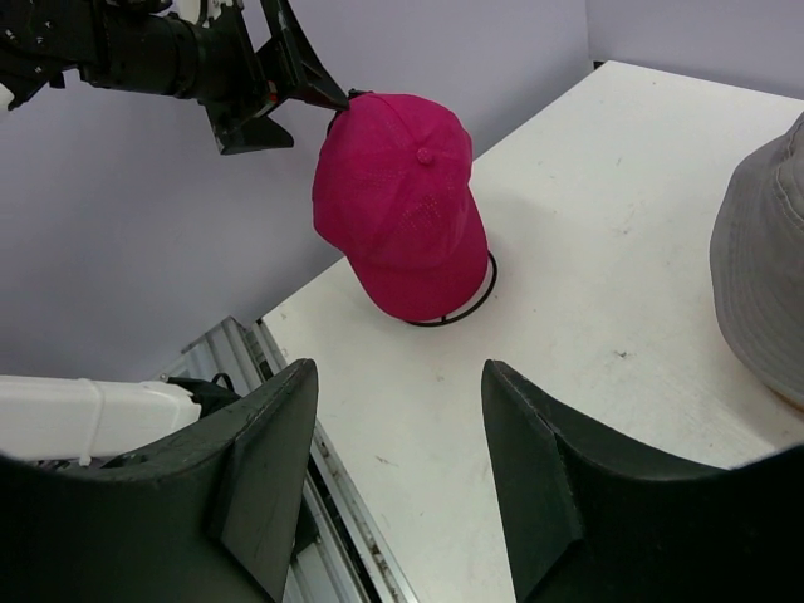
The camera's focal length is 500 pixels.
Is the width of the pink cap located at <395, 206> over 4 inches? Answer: yes
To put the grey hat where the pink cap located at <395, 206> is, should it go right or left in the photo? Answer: left
